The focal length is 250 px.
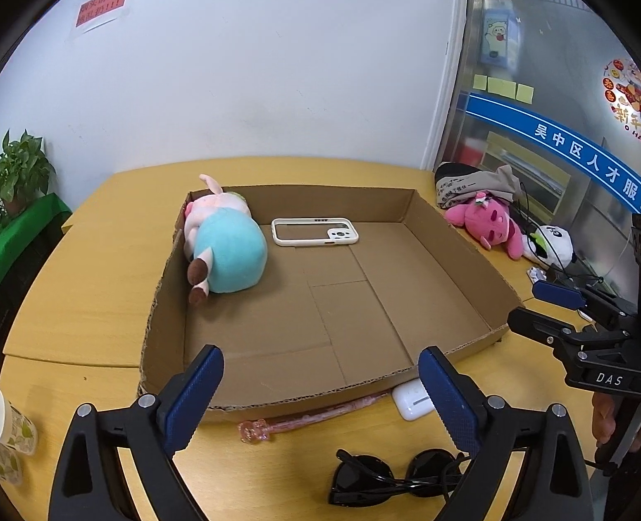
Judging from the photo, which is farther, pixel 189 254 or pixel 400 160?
pixel 400 160

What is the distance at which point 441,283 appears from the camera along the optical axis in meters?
0.401

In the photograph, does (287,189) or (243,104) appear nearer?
(287,189)

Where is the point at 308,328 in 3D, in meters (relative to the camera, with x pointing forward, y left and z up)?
(0.295, 0.015, -0.081)

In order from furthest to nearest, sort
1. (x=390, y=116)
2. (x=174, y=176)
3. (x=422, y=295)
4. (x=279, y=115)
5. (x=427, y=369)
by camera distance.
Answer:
1. (x=390, y=116)
2. (x=279, y=115)
3. (x=174, y=176)
4. (x=422, y=295)
5. (x=427, y=369)

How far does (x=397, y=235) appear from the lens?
1.652 ft

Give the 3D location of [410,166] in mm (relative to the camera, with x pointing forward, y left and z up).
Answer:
(1043, -404, 430)

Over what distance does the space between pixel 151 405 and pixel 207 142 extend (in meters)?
0.904

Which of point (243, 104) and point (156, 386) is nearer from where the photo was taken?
point (156, 386)

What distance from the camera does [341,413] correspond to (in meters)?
0.216

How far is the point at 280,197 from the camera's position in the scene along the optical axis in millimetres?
436

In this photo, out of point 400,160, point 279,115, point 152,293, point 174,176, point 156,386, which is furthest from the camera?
point 400,160

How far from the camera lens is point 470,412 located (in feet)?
0.195

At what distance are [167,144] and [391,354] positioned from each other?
0.919m

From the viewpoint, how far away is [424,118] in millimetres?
900

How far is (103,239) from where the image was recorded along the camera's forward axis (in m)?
0.382

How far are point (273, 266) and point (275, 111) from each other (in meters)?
0.660

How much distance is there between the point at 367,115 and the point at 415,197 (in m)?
0.548

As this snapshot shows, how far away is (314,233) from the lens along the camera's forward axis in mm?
451

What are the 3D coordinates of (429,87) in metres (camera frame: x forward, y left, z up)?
(0.808, -0.448, 0.726)

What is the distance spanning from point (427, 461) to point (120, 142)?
1.126m

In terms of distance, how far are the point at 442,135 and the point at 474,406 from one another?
3.935ft

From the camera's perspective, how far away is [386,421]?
217 mm
